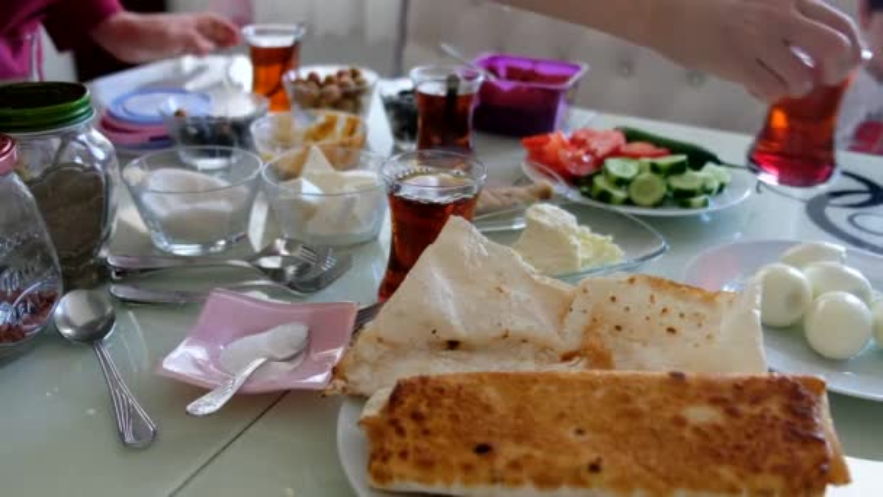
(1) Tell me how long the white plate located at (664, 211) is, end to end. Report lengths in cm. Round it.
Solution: 17
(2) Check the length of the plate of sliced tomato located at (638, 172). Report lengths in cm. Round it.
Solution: 17
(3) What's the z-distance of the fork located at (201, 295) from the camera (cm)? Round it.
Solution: 71
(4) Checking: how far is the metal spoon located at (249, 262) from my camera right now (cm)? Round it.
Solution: 74
